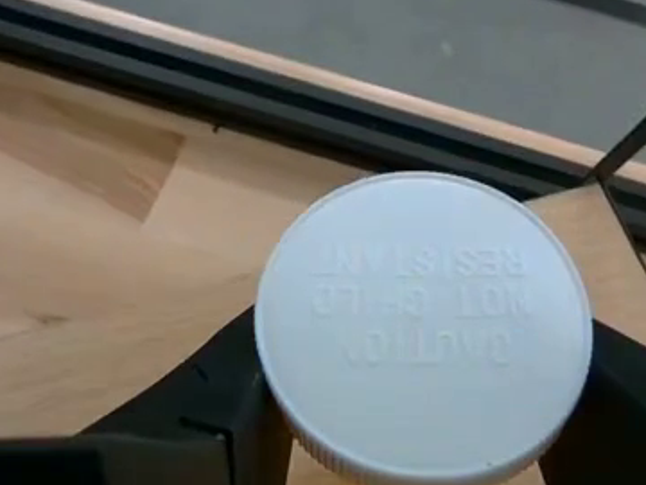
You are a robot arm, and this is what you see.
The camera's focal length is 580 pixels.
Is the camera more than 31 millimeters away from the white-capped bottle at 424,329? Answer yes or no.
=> Yes
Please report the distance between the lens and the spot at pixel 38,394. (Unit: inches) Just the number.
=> 6.0
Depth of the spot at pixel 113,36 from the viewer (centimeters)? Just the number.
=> 23.1
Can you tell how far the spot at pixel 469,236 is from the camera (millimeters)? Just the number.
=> 77
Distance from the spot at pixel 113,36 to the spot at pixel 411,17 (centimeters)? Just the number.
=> 129.3
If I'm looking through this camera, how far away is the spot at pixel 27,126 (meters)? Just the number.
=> 0.232
